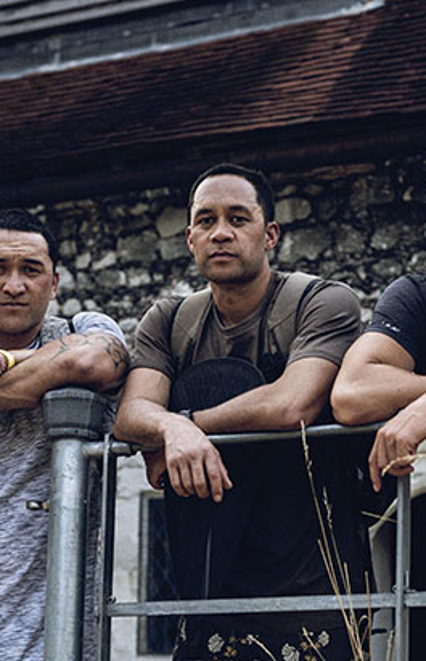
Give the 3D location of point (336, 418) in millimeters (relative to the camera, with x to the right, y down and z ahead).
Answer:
(292, 209, 3010)

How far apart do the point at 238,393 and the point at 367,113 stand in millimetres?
4639

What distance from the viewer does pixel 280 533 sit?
3.11m

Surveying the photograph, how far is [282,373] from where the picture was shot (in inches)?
128

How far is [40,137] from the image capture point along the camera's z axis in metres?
8.84

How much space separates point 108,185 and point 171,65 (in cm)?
144

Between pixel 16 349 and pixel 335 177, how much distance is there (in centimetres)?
466

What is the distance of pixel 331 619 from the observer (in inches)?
122

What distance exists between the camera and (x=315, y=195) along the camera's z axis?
7.95 m

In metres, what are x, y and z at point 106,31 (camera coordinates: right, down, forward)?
(-0.80, -2.26, 9.96)

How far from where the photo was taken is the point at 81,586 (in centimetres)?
301

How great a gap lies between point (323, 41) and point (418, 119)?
5.00 ft

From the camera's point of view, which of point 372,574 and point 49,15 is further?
point 49,15

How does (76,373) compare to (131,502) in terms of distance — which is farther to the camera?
(131,502)

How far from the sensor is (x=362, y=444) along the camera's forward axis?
10.7 feet

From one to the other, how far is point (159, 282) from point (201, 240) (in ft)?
16.0

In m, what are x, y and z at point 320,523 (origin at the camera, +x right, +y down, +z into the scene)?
(0.26, 0.47, 3.09)

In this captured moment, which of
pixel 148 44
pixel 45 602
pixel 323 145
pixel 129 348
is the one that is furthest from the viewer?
pixel 148 44

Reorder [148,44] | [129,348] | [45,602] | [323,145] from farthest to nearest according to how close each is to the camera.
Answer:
[148,44] > [323,145] > [129,348] > [45,602]

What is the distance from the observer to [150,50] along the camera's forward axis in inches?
382

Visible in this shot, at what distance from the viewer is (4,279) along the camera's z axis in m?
3.53

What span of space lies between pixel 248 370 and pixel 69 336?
0.53 meters

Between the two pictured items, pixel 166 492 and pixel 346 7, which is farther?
pixel 346 7
